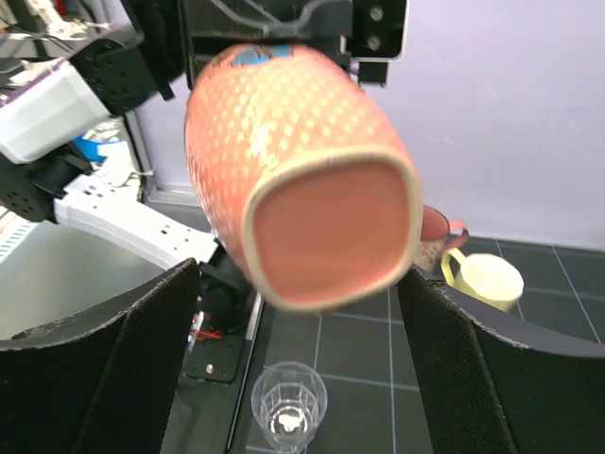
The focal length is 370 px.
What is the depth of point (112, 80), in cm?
29.8
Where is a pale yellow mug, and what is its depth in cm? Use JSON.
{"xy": [486, 276], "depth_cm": 50.9}
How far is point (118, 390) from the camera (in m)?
0.09
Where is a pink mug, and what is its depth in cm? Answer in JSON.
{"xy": [303, 174], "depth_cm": 8.5}
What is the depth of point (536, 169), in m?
0.67
